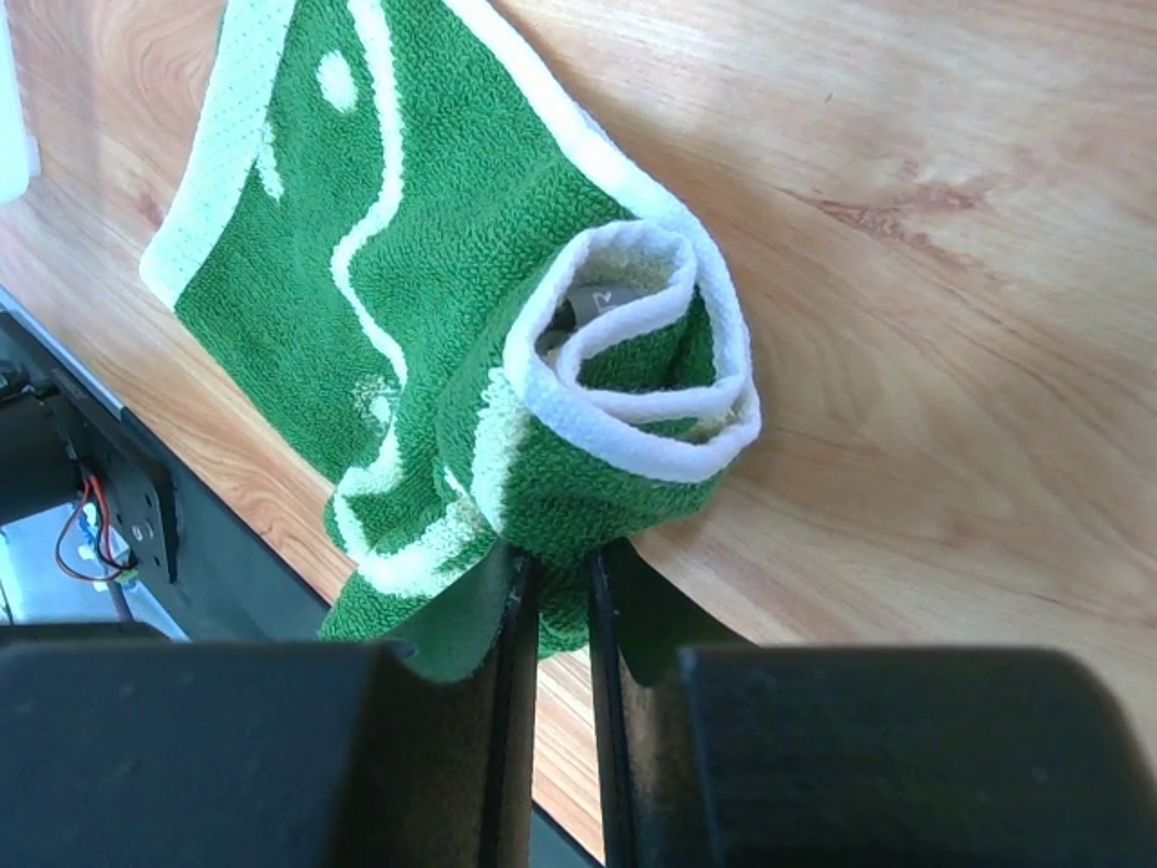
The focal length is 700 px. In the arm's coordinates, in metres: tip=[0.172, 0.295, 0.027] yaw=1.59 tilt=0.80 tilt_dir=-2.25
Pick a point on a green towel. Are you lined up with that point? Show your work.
Green towel: at (380, 302)
Spot straight below the gripper: (609, 499)
Error right in the picture ≈ -0.051 m
Error up in the picture ≈ 0.041 m
Picture right, in the arm's axes = (cos(yaw), sin(yaw)) = (cos(1.59), sin(1.59)) = (-0.019, 1.000)
Picture up, in the arm's axes = (-sin(yaw), cos(yaw)) = (-1.000, -0.019)
Move = error right × picture right + error up × picture up = -0.051 × (-0.019, 1.000) + 0.041 × (-1.000, -0.019) = (-0.040, -0.052) m
New position = tip + move = (0.172, 0.295) + (-0.040, -0.052) = (0.132, 0.243) m
Distance to move = √((-0.040)² + (-0.052)²) = 0.066 m
Lined up (within 0.02 m)? 0.066 ≥ 0.02, so no
